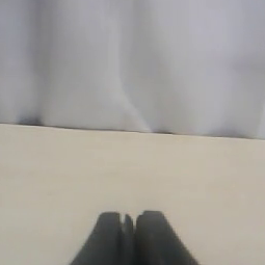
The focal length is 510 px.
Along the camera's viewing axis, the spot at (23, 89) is 0.667m out.
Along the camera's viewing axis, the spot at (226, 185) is 0.573m out.
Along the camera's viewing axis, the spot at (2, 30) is 0.633m out.
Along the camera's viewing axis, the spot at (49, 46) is 0.641m out.
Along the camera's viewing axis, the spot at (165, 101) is 0.671m out.
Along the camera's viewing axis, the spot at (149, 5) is 0.617m out.
